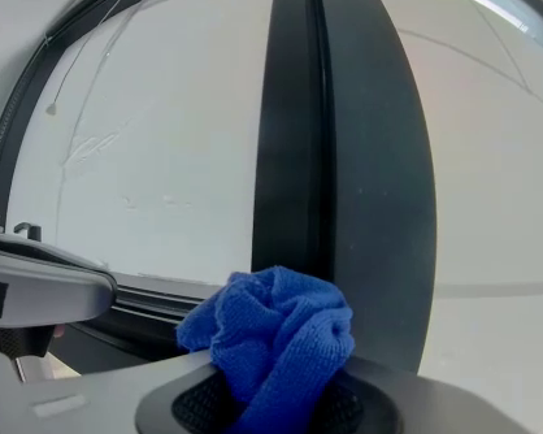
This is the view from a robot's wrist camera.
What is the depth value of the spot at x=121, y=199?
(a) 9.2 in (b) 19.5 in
(a) 9.2 in
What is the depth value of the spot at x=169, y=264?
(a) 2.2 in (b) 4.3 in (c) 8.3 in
(c) 8.3 in
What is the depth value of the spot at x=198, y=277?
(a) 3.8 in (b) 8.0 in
(b) 8.0 in
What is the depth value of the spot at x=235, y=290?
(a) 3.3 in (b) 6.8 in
(a) 3.3 in
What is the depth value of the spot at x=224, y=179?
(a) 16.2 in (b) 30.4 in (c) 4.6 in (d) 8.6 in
(d) 8.6 in
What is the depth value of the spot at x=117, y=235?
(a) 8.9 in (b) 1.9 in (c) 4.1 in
(a) 8.9 in
